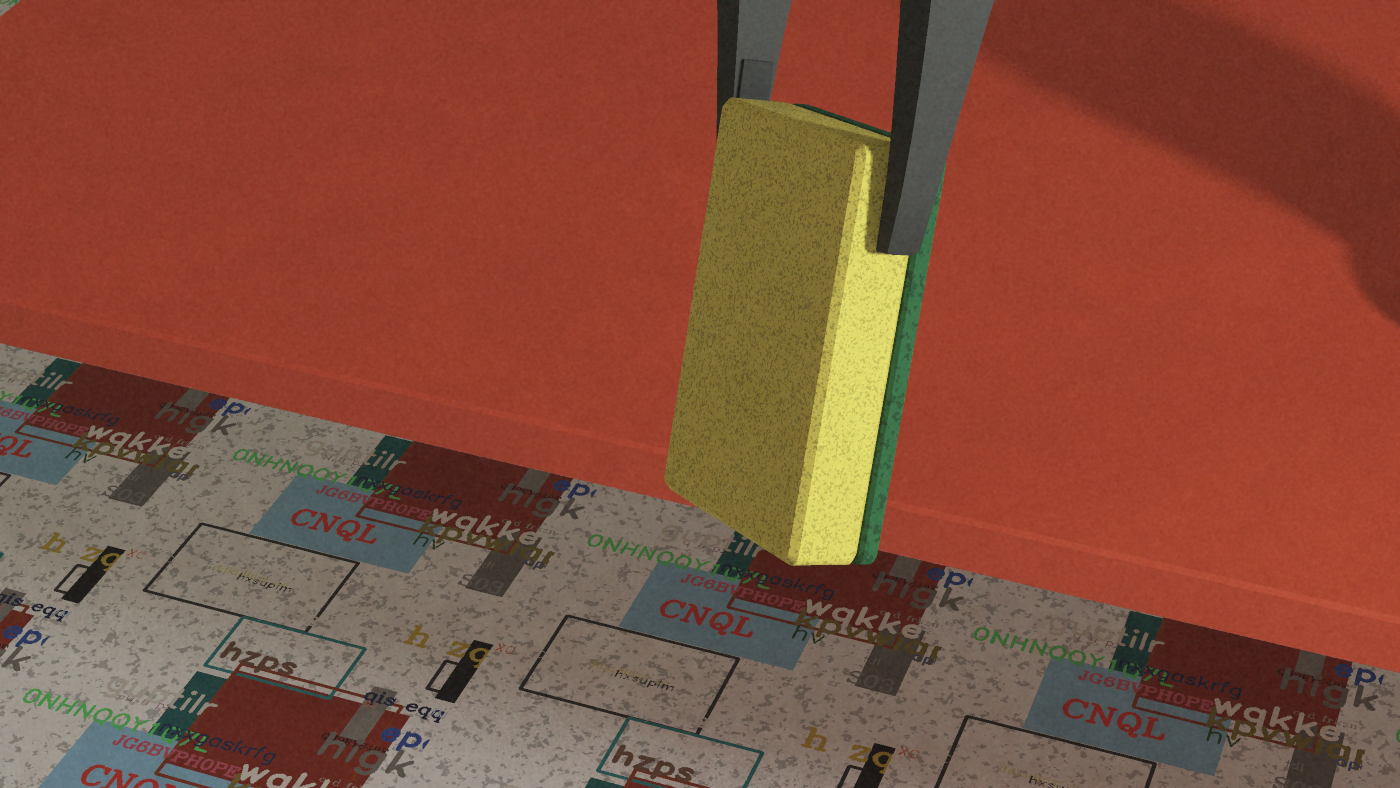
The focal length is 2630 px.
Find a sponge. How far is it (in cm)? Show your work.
Pixel: (796, 336)
Edges: (761, 546), (838, 115)
Size in the image = sqrt((838 - 761)**2 + (546 - 115)**2) = 438 px
Actual size ~ 11.7 cm
Depth = focal length * actual size / size in the image = 2630 * 11.7 / 438 = 70.3 cm
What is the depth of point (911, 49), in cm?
65.6
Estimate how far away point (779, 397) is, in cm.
69.5
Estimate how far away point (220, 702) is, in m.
2.000
